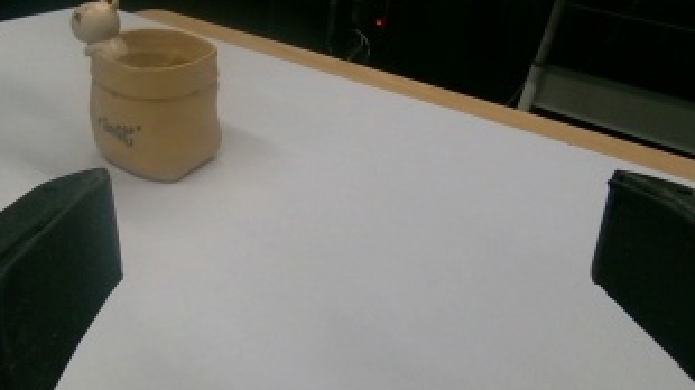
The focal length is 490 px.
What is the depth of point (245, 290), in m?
0.238
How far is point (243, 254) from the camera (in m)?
0.259
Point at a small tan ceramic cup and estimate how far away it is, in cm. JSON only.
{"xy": [155, 90], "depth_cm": 27.6}
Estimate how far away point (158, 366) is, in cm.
19.9
